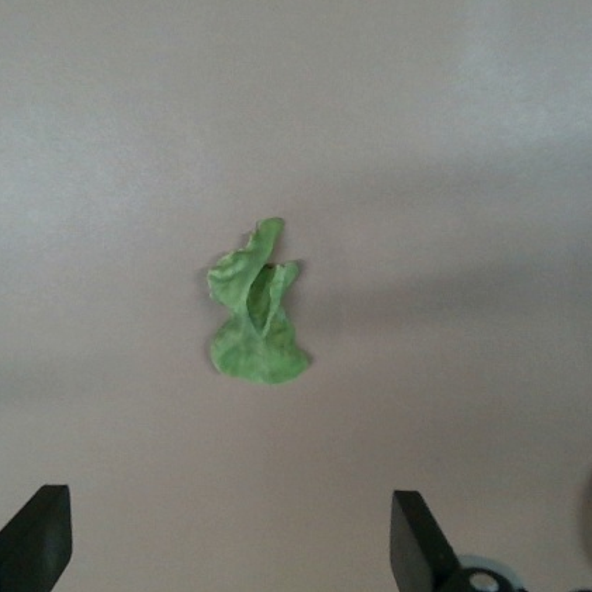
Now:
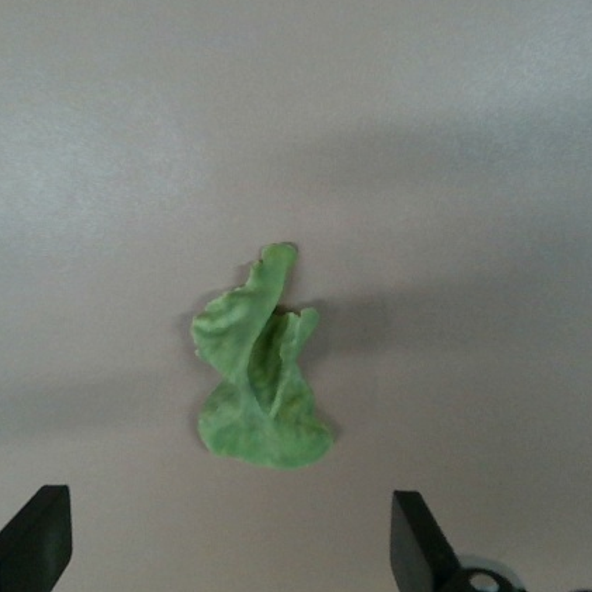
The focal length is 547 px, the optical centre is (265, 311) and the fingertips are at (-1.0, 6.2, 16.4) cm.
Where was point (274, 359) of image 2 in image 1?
[265, 297]
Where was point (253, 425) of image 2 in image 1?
[250, 348]
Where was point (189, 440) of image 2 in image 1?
[202, 364]
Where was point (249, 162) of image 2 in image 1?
[251, 160]
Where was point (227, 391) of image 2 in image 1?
[231, 323]
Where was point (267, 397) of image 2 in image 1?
[260, 323]
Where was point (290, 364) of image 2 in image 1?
[276, 301]
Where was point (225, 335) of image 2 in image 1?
[231, 280]
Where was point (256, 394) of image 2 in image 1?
[252, 321]
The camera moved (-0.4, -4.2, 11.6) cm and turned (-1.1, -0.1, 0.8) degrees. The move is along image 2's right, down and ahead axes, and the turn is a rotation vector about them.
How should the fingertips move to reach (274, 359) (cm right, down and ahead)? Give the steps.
Match in image 1: (265, 297)
Lens distortion: small
Corrected for the turn = (265, 297) rotated by (1.1, 0.1, -0.8) degrees = (266, 286)
Disparity in y = 286 − 359 = -73 px
Pixels from centre = 286 − 311 = -25 px
Depth = (focal length × move down − pixels from centre × move ahead) ÷ disparity = (547 × (-4.2) − (-25) × 11.6) ÷ (-73) = (-2297.4 − (-290)) ÷ (-73) = -2007.4 ÷ (-73) = 27.5 cm
Right of the camera = (x − centre x) × depth ÷ focal length = (274 − 265) × 27.5 ÷ 547 = 0.5 cm
Down from the camera = (y − centre y) × depth ÷ focal length = (359 − 311) × 27.5 ÷ 547 = 2.4 cm
From the fingertips = (right, down, depth) − fingertips = (0.5, 2.4, 27.5) − (-1.0, 6.2, 16.4) = (1.5, -3.8, 11.1) cm
Between the fingers? no
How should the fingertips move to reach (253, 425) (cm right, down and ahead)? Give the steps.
Match in image 1: (250, 348)
Lens distortion: small
Corrected for the turn = (250, 348) rotated by (1.1, 0.1, -0.8) degrees = (251, 338)
Disparity in y = 338 − 425 = -87 px
Pixels from centre = 338 − 311 = 27 px
Depth = (focal length × move down − pixels from centre × move ahead) ÷ disparity = (547 × (-4.2) − 27 × 11.6) ÷ (-87) = (-2297.4 − 313.2) ÷ (-87) = -2610.6 ÷ (-87) = 30.0 cm
Right of the camera = (x − centre x) × depth ÷ focal length = (253 − 265) × 30.0 ÷ 547 = -0.7 cm
Down from the camera = (y − centre y) × depth ÷ focal length = (425 − 311) × 30.0 ÷ 547 = 6.3 cm
From the fingertips = (right, down, depth) − fingertips = (-0.7, 6.3, 30.0) − (-1.0, 6.2, 16.4) = (0.3, 0.1, 13.6) cm
Between the fingers? no
